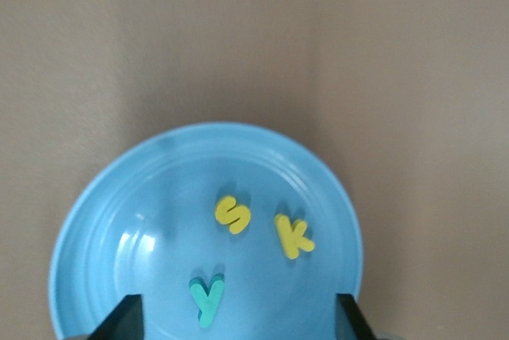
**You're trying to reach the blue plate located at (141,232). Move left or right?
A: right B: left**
B: left

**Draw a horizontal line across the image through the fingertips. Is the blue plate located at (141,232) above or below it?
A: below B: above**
B: above

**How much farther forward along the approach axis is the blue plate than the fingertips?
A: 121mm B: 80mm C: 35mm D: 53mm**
D: 53mm

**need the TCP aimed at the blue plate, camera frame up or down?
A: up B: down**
A: up

